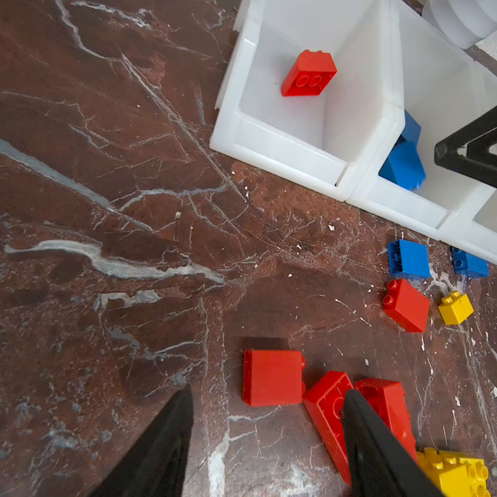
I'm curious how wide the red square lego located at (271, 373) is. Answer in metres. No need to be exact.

0.04m

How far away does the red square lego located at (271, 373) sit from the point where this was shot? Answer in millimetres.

The depth is 188mm.

